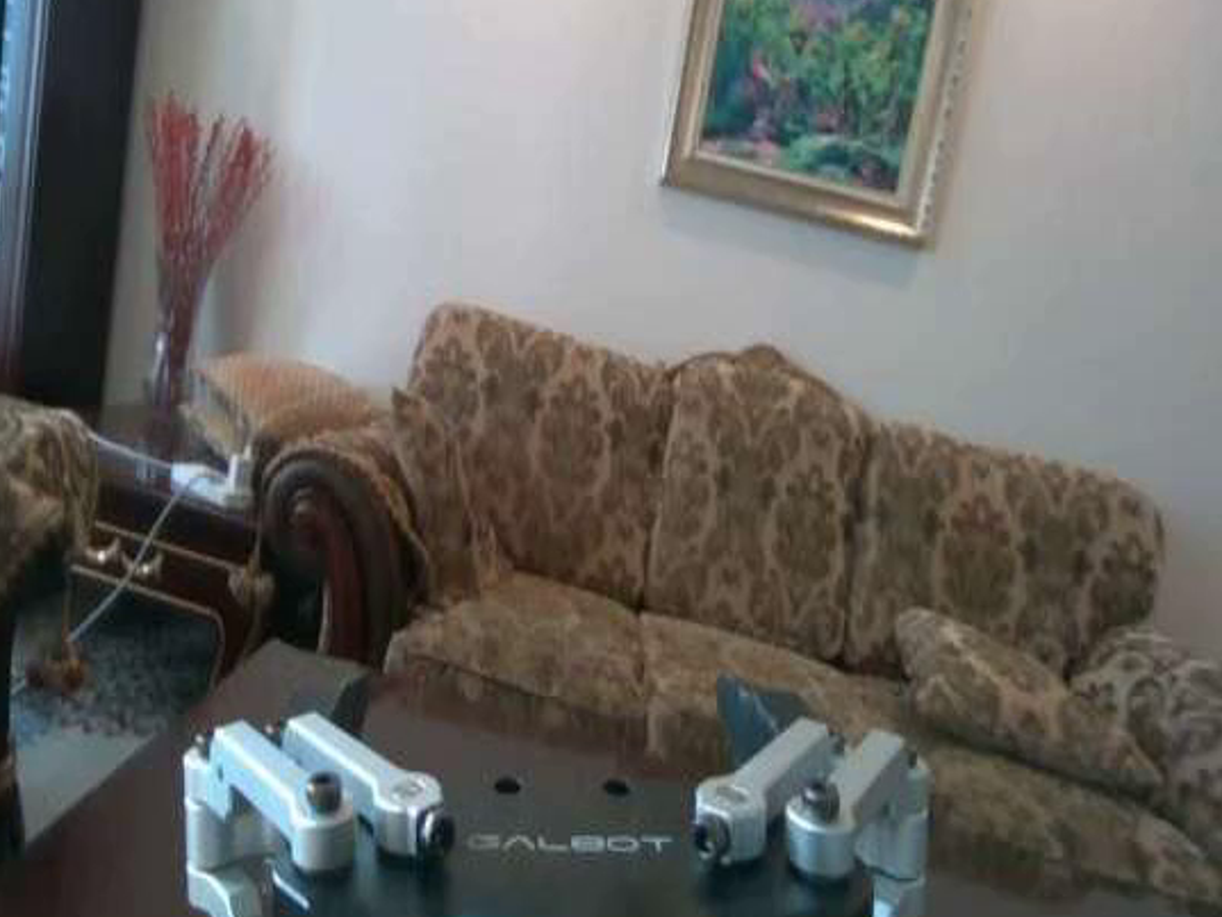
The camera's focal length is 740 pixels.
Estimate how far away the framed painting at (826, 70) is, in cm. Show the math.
Physical size ≈ 78.8 cm
Edges: (687, 44), (957, 96)
Size in the image = √((957 − 687)² + (96 − 44)²) = 275 px
Distance from the camera = focal length × physical size ÷ size in the image = 740 × 78.8 ÷ 275 = 212.0 cm
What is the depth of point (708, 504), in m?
1.992
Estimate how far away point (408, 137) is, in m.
2.389
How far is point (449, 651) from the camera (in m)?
1.469
